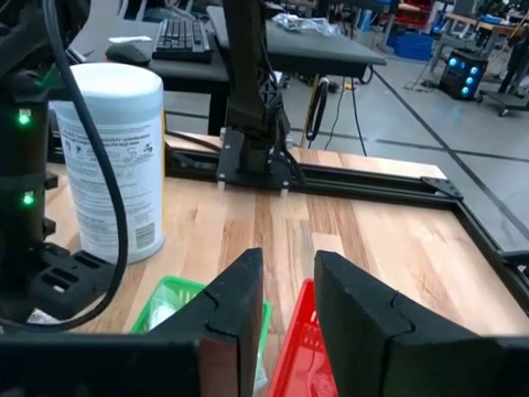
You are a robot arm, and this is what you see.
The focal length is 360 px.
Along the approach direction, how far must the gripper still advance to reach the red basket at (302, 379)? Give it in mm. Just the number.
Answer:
169
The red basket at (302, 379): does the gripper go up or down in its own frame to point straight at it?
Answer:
down
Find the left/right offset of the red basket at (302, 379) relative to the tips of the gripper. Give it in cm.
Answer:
right by 3.6
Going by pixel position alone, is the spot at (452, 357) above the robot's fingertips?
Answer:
no
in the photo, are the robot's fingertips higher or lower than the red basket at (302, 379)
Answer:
higher
